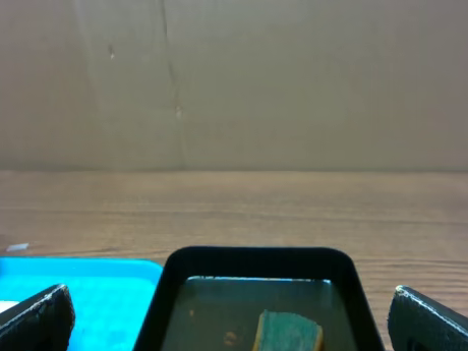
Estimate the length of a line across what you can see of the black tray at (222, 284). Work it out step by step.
Physical size ≈ 18.6 cm
Edges: (151, 306), (367, 306)
Size in the image = 367 - 151 = 216 px
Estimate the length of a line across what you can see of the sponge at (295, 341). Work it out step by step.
Physical size ≈ 5.2 cm
Edges: (256, 338), (321, 344)
Size in the image = sqrt((321 - 256)^2 + (344 - 338)^2) = 65 px
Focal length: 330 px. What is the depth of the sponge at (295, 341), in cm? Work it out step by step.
Depth = focal length * physical size / size in the image = 330 * 5.2 / 65 = 26.4 cm
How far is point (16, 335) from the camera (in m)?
0.071
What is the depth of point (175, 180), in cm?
61.6
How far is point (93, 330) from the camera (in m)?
0.311
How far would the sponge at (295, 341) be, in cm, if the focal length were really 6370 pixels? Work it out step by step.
Depth = focal length * physical size / size in the image = 6370 * 5.2 / 65 = 509.6 cm
